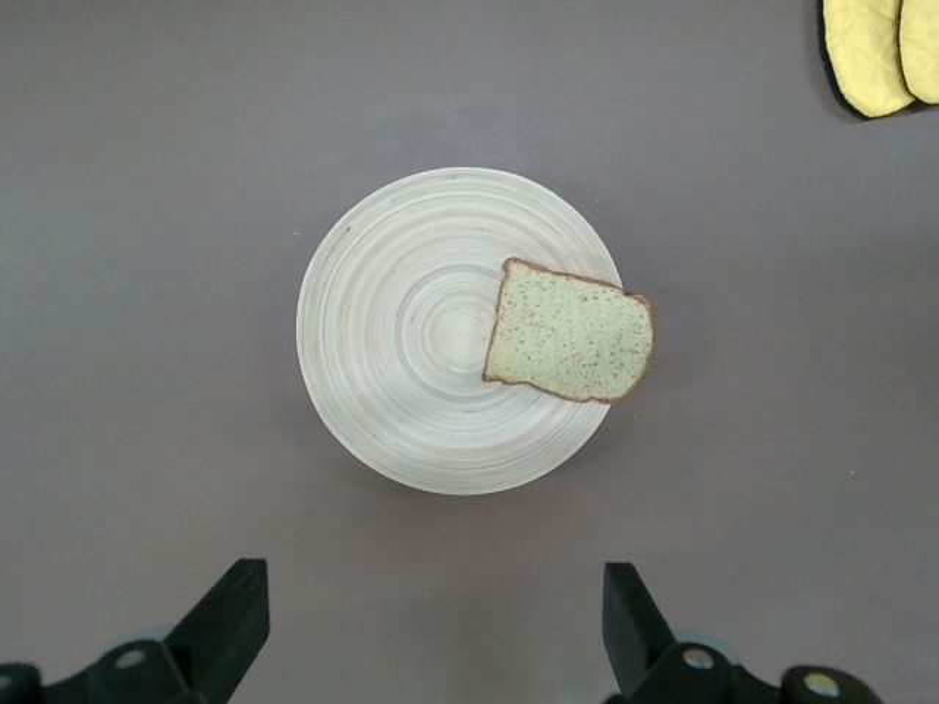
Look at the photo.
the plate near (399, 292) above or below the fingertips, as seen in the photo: above
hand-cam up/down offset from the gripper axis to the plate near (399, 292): up 91 millimetres
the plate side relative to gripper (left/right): left
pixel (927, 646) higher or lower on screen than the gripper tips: lower
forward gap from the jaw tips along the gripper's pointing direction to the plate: 377 millimetres
